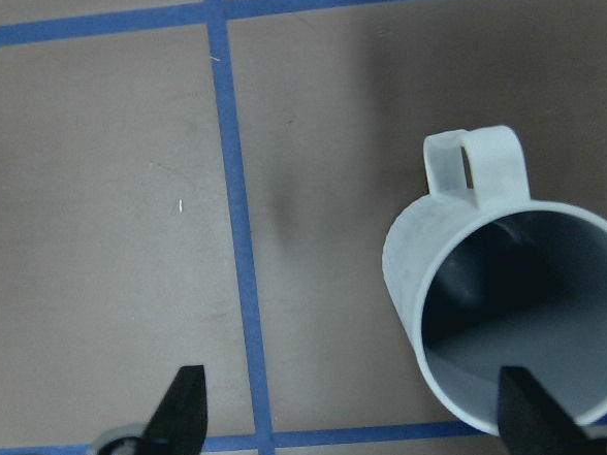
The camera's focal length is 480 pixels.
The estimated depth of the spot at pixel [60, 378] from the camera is 27.8 centimeters.
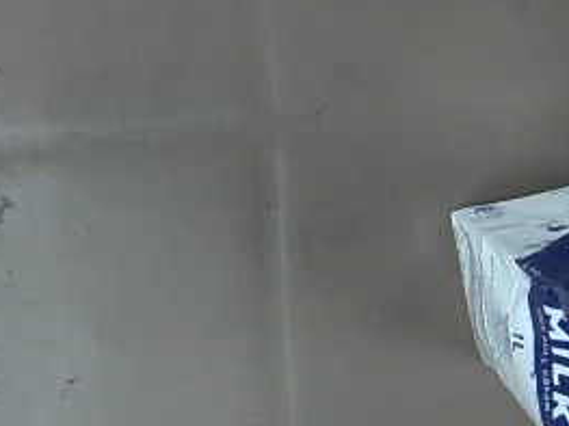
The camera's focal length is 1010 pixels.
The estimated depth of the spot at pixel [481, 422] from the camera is 45.7 centimeters.
